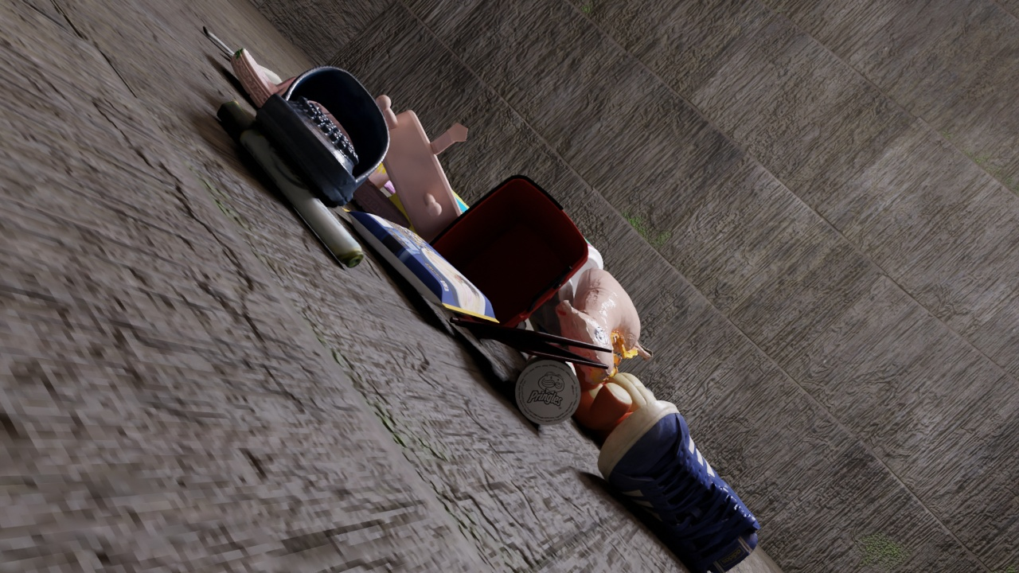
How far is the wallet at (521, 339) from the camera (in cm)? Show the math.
Edge pixels: (451, 318), (611, 353)
Actual size across the line of sight ≈ 13.7 cm
Size in the image = √((611 - 451)² + (353 - 318)²) = 164 px
Focal length ≈ 730 px
Depth = focal length × actual size / size in the image = 730 × 13.7 / 164 = 61.0 cm
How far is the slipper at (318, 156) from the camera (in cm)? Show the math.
Edge pixels: (267, 99), (349, 201)
Actual size across the line of sight ≈ 10.1 cm
Size in the image = √((349 - 267)² + (201 - 99)²) = 131 px
Depth = focal length × actual size / size in the image = 730 × 10.1 / 131 = 56.3 cm
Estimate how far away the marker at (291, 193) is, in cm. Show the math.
Edge pixels: (222, 103), (359, 263)
Actual size across the line of sight ≈ 13.5 cm
Size in the image = √((359 - 222)² + (263 - 103)²) = 211 px
Depth = focal length × actual size / size in the image = 730 × 13.5 / 211 = 46.7 cm
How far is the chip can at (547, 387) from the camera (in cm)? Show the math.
Edge pixels: (547, 358), (547, 425)
Actual size across the line of sight ≈ 6.2 cm
Size in the image = 425 - 358 = 67 px
Depth = focal length × actual size / size in the image = 730 × 6.2 / 67 = 67.6 cm
